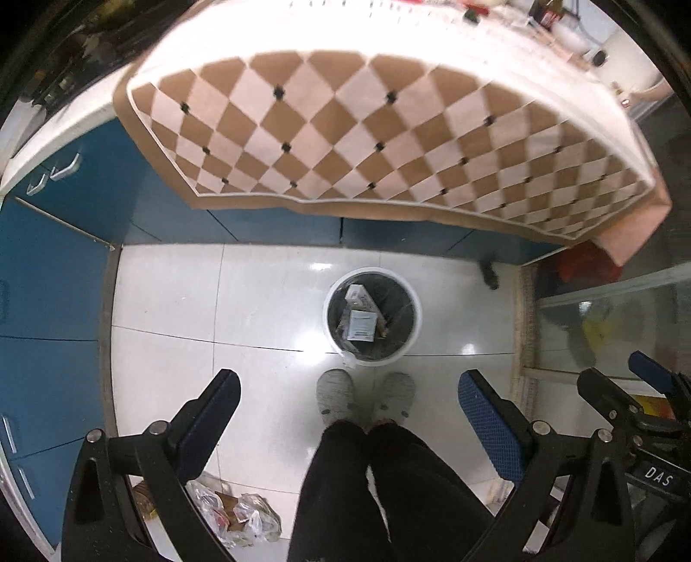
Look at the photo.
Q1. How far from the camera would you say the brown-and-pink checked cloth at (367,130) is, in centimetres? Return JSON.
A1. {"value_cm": 28.3}

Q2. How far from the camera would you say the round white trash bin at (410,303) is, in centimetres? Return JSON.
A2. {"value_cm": 69.7}

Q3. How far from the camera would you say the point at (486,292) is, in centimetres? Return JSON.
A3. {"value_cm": 98.1}

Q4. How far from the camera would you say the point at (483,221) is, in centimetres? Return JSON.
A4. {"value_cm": 47.1}

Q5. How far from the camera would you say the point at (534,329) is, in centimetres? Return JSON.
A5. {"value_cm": 90.8}

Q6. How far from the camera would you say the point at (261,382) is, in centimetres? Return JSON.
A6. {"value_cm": 89.1}

